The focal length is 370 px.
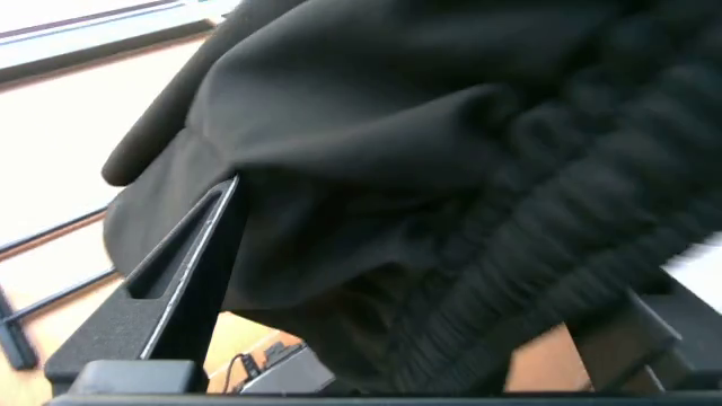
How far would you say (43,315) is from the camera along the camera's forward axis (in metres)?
0.891

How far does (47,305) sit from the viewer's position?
89.6cm

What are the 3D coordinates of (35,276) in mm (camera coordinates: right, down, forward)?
(-799, 183, 904)

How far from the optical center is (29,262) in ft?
2.974

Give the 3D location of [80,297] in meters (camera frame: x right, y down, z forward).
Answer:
(-0.705, 0.239, 0.927)

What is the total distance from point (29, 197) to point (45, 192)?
0.035 meters

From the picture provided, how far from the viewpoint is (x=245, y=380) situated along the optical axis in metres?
0.802

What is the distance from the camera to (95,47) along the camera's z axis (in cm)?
104.3

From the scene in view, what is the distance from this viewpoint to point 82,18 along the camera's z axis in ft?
3.430

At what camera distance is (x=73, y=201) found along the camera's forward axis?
3.184 ft

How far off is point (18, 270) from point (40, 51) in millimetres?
581

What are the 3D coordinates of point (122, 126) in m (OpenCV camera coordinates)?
(-0.685, -0.222, 1.062)

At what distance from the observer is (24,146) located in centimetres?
96.1

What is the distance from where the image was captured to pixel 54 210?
3.120 feet

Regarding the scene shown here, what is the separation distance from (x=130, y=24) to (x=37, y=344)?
2.968ft
